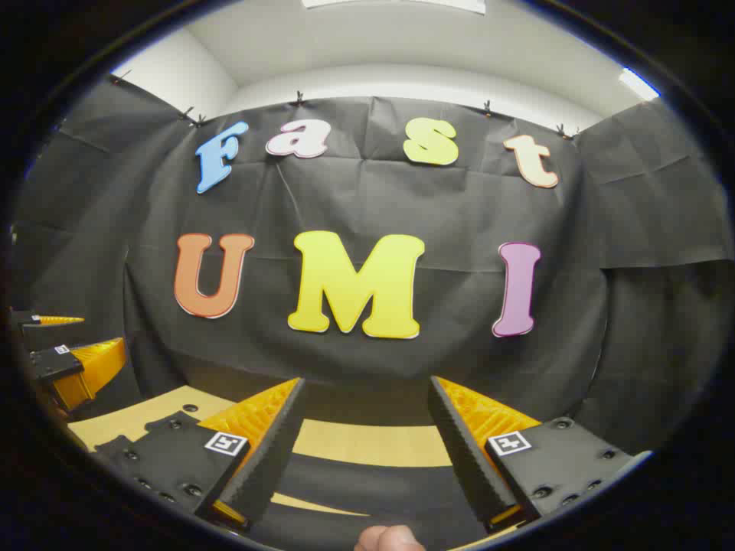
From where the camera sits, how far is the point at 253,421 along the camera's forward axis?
0.080 meters

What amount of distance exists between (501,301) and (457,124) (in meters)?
0.739

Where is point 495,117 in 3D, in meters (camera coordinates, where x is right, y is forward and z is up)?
(0.533, 0.718, 0.757)

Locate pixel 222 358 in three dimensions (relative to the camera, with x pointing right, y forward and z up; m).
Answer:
(-0.419, 0.582, -0.268)

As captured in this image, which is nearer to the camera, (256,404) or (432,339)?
(256,404)

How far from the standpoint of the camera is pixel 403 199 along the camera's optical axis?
2.124 feet

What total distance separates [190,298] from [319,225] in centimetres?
46.1

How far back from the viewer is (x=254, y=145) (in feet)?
2.161

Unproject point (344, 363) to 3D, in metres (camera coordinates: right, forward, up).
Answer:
(-0.057, 0.585, -0.254)

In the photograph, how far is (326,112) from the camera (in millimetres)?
697

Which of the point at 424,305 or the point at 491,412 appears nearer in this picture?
the point at 491,412

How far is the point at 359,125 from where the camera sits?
0.689m

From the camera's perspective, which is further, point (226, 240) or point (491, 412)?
point (226, 240)

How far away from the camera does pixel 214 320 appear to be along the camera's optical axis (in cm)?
59.0

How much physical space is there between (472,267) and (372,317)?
0.309m

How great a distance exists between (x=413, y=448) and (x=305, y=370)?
0.394 meters

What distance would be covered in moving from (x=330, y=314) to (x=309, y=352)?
12.6 cm

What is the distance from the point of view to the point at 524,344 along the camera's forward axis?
24.62 inches

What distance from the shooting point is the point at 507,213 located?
64.8 cm

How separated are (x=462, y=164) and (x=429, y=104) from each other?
1.178ft

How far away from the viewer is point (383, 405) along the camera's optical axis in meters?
0.607
